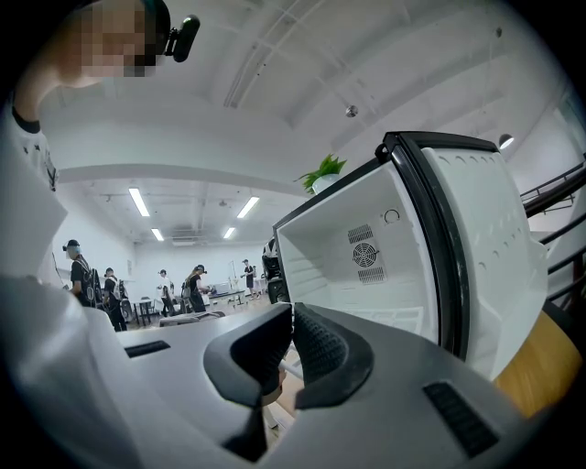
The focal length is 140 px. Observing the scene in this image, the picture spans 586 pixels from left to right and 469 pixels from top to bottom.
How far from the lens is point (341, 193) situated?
28.5 centimetres

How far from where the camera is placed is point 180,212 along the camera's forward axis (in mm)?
3208

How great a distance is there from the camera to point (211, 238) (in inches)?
178.72

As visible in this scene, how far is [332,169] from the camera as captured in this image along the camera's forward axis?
1.322ft

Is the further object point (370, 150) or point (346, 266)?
point (370, 150)

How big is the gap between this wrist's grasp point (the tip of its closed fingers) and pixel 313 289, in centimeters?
40.2

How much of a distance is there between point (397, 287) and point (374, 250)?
13.6 centimetres

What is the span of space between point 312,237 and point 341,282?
0.207 metres

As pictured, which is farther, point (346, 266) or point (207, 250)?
point (207, 250)

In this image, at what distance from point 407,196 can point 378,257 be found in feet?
0.864

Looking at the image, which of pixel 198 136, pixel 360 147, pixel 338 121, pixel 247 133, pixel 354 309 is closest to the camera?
pixel 354 309

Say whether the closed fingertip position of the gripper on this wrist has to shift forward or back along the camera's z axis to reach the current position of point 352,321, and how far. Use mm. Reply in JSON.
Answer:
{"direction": "back", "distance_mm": 34}

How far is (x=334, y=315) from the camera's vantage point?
0.082 m

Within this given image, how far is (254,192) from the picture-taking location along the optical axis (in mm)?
3182

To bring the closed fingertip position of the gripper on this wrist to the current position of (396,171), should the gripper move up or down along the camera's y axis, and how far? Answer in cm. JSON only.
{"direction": "up", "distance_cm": 15.9}

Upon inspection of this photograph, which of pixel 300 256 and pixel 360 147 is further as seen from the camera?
pixel 360 147

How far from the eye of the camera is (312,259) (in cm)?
51.1

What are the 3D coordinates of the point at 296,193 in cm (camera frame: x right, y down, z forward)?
(5.2, -60.8, 203.4)

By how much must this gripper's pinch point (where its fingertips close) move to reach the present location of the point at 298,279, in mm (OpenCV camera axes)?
(28, 100, 340)

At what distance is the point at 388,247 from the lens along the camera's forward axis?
0.370 meters

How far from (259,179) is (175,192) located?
97.61 inches

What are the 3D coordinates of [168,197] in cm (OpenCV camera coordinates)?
(-293.5, -86.3, 254.5)

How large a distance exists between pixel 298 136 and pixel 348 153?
3.685 feet

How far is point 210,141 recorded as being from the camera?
3.928ft

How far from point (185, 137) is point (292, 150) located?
4.868 ft

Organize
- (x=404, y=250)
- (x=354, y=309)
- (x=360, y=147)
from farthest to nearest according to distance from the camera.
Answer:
(x=360, y=147) → (x=354, y=309) → (x=404, y=250)

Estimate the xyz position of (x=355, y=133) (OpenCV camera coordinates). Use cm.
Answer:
(120.0, -192.3, 216.0)
